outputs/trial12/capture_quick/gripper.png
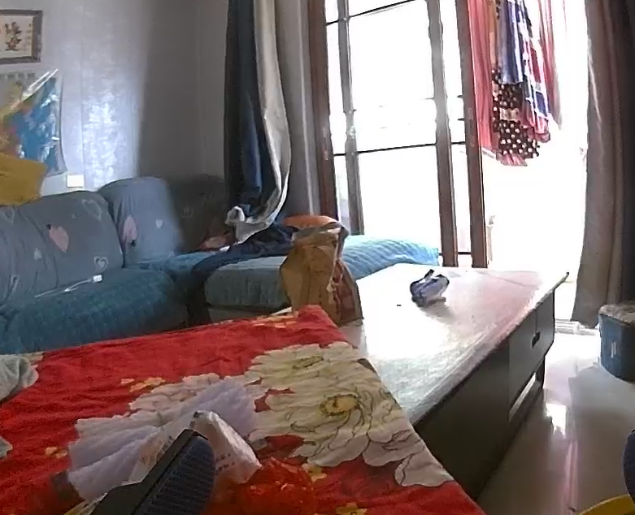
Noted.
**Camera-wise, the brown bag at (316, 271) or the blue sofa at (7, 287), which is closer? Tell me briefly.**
Pretty sure it's the brown bag.

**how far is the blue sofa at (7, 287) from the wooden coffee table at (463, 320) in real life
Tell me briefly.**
I get 2.31 meters.

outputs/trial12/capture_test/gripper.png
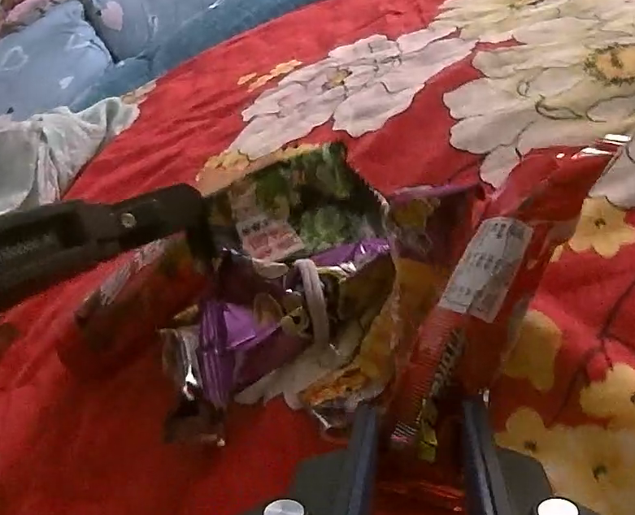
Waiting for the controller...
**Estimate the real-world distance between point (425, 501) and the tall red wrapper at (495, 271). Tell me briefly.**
Just about 0.06 meters.

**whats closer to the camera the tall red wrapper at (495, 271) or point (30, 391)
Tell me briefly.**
The tall red wrapper at (495, 271) is nearer.

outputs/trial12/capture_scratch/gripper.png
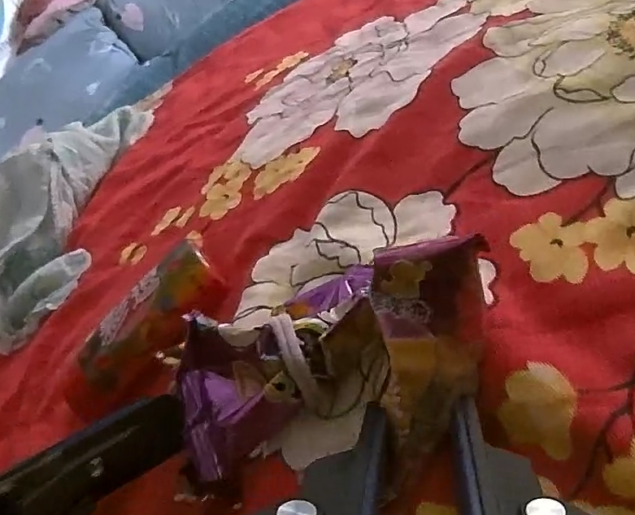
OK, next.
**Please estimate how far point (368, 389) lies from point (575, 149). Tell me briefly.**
They're about 0.10 meters apart.

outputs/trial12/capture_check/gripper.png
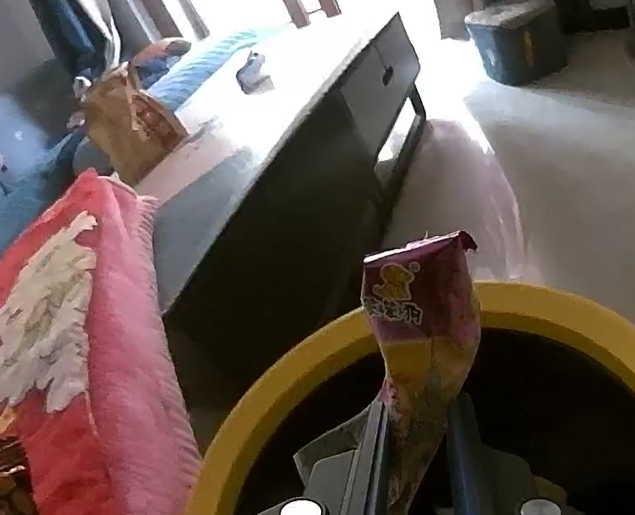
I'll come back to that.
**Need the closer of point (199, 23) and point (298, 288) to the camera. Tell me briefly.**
It looks like point (298, 288) is nearer.

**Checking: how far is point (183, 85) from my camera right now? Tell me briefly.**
It's 1.72 meters away.

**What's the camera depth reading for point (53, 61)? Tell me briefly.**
I'd say 2.83 meters.

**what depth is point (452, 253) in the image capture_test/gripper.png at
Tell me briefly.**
Approximately 0.14 meters.

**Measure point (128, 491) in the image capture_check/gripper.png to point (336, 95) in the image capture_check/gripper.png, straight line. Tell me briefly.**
approx 0.94 meters

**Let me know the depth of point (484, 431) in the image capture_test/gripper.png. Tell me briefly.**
Roughly 0.10 meters from the viewpoint.

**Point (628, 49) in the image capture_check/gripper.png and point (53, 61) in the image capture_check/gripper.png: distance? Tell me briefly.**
About 3.23 meters.

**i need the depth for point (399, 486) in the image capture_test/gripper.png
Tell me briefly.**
0.11 meters, roughly.

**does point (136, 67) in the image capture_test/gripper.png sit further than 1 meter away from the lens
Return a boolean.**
True

